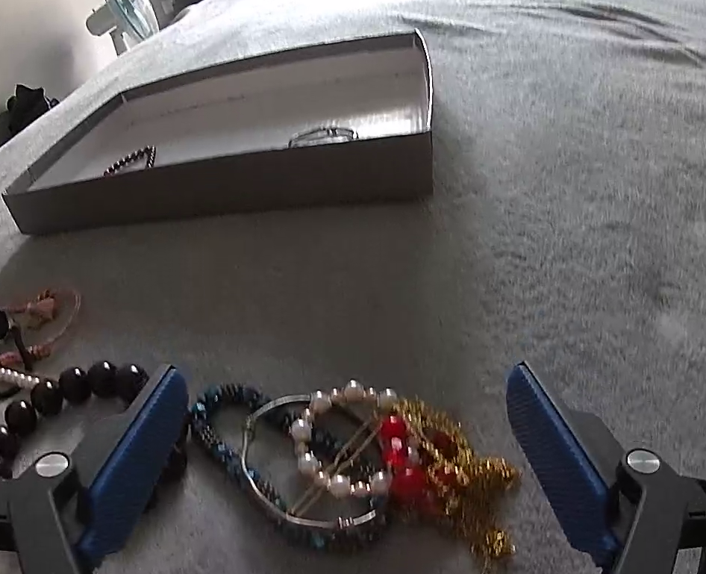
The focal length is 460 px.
- How far from the camera would you say the point at (207, 245) is? Use centimetres.
= 22.3
- Say the depth of the point at (220, 132). Use centimetres.
= 32.9
- I need the actual distance from the point at (220, 132) to the point at (211, 410), not the on-screen one. Use centimetres.
= 24.6
- Which one's further back, the point at (60, 332) or the point at (414, 531)?
= point at (60, 332)
